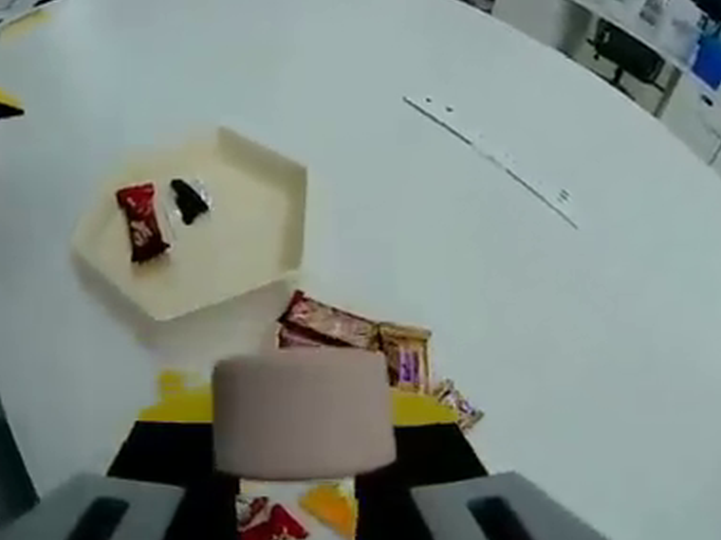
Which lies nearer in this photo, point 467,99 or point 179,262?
point 179,262

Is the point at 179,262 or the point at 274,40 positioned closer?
the point at 179,262

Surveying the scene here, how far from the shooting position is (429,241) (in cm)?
38.3

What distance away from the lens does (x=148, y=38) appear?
21.71 inches

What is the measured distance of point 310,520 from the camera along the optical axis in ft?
0.74

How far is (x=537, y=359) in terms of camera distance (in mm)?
326

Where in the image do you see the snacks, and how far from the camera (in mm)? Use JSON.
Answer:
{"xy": [359, 324], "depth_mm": 305}

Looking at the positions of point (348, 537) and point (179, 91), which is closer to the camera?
point (348, 537)

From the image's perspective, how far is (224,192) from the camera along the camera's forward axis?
1.201 ft

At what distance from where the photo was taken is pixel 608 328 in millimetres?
357

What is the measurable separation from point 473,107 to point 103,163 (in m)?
0.51

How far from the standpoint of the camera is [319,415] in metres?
0.06

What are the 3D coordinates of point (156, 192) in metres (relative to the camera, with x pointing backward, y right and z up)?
(-0.347, -0.197, 0.072)

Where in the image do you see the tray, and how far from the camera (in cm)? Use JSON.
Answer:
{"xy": [241, 249], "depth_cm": 33.3}

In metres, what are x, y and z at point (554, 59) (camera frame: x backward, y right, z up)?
(-0.778, 0.485, 0.472)

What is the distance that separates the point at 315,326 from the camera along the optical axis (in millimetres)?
297

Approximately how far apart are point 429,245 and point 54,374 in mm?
348

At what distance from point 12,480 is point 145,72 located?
1.833 ft

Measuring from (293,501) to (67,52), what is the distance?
2.552 ft
